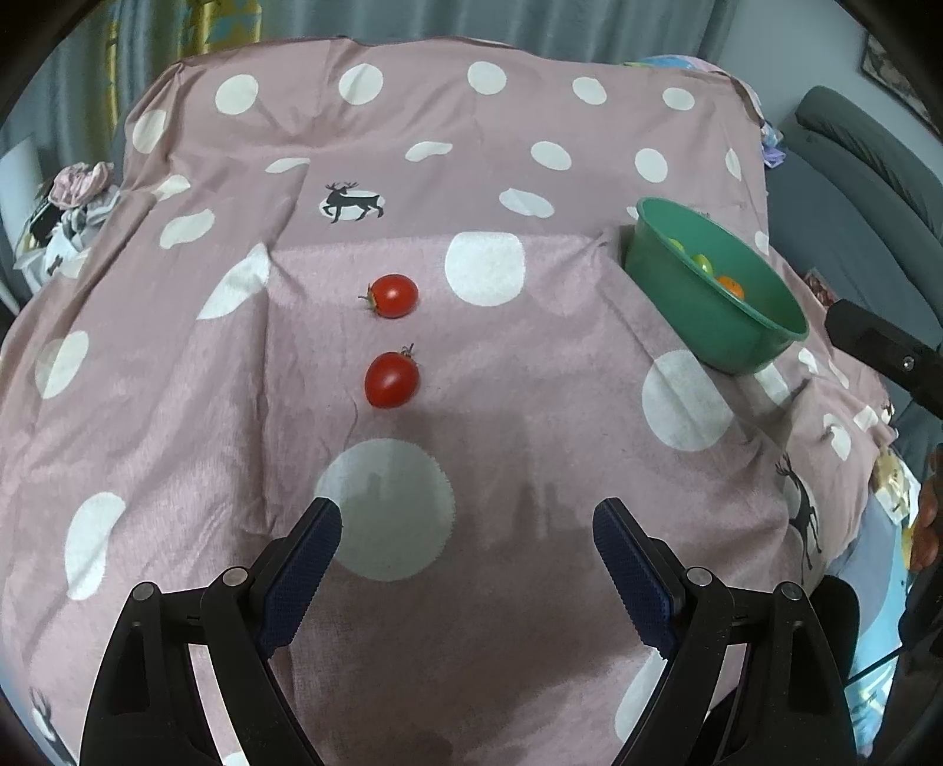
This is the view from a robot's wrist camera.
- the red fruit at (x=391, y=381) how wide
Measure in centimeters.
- 2.9 cm
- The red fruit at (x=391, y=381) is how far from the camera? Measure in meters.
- 0.182 m
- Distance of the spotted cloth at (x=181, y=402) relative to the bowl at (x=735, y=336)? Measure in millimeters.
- 374 mm
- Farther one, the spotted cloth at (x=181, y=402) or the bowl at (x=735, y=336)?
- The bowl
